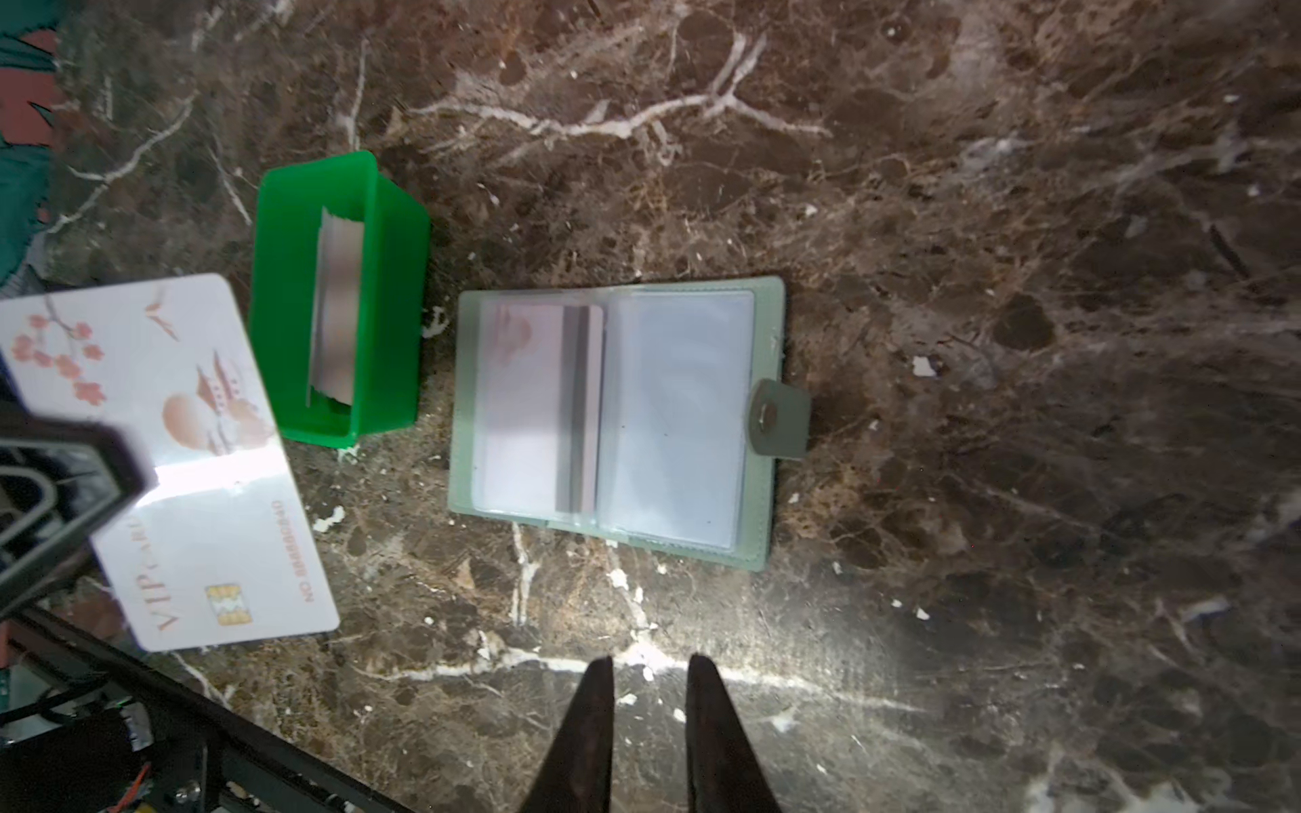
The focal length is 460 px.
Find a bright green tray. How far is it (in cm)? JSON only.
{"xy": [394, 282], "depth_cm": 23.1}
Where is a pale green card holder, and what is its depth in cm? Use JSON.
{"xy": [754, 507], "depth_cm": 17.3}
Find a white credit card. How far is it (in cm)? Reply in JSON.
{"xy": [177, 458], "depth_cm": 11.0}
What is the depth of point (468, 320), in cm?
23.0
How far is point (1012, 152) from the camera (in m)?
0.149
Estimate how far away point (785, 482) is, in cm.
17.7
